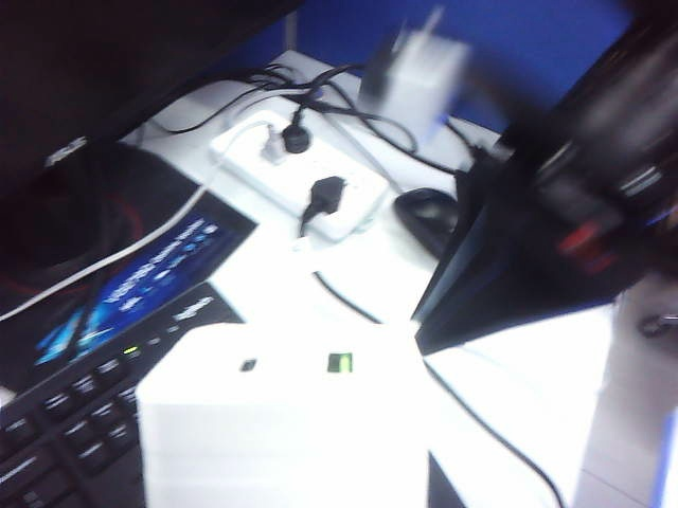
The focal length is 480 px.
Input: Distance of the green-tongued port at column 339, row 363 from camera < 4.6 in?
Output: Yep
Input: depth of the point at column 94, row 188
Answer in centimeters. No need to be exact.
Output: Approximately 43 cm
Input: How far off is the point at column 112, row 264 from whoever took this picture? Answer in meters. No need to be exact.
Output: Approximately 0.42 m
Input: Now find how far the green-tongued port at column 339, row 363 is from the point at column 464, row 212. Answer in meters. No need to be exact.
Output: Approximately 0.15 m
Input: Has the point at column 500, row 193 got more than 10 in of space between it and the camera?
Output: Nope
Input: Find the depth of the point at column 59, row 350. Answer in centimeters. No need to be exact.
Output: Approximately 37 cm
